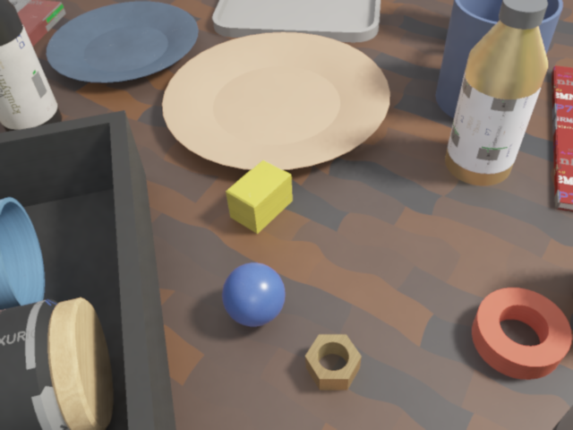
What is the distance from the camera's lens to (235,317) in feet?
1.252

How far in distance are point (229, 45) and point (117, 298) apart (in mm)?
335

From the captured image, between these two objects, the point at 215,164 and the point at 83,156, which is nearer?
the point at 83,156

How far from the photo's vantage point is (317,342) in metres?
0.372

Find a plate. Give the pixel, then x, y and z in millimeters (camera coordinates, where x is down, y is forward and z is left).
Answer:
[122,41], at (-208, 664, 198)

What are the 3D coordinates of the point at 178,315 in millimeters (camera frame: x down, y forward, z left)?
(75, 411, 80)

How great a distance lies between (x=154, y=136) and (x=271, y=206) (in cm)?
16.7

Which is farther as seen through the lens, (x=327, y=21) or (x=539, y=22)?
(x=327, y=21)

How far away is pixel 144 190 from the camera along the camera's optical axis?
474 mm

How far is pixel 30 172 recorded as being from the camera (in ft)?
1.521

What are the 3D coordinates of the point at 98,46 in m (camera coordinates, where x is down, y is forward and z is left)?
(-0.202, 0.660, 0.225)

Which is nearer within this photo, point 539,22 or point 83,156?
point 539,22

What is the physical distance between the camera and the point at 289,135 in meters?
0.536

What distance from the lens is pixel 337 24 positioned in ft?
2.203

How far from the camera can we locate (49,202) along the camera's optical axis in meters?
0.490

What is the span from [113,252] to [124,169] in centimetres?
7.9

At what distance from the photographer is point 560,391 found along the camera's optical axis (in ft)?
1.181

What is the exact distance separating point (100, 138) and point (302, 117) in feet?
0.650
